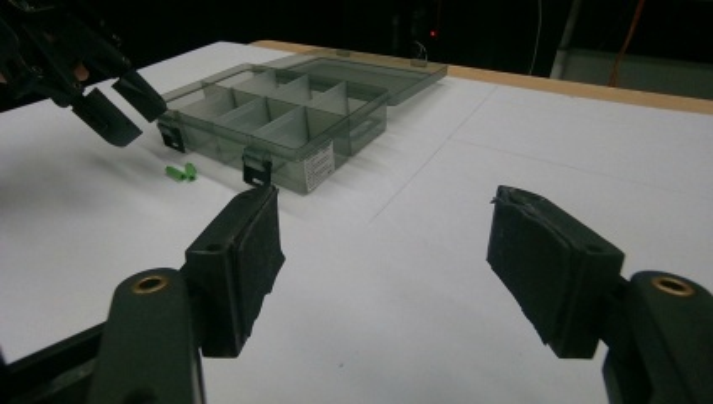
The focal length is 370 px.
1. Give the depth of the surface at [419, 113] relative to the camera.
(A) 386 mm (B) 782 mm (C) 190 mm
(A)
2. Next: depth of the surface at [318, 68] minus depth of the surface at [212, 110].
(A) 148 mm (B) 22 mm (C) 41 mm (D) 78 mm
(A)
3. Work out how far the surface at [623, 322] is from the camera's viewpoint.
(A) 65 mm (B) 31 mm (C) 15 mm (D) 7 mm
(A)
